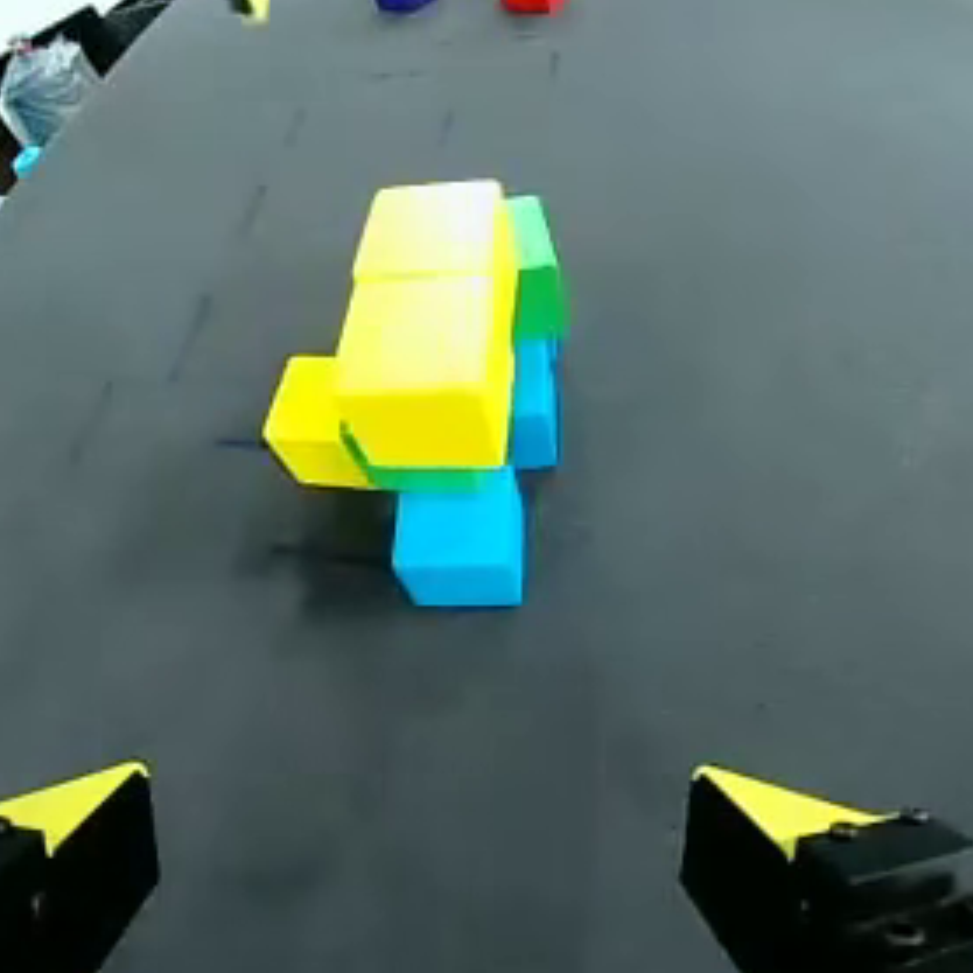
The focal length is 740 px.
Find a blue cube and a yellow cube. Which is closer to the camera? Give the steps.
Blue cube: pixel (456, 554), depth: about 18.5 cm
Yellow cube: pixel (299, 425), depth: about 21.7 cm
Comparison: 18.5 < 21.7
Answer: blue cube
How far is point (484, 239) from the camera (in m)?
0.151
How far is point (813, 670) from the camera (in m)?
0.177
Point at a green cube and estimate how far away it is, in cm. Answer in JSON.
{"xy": [540, 299], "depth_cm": 19.4}
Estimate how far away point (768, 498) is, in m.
0.201
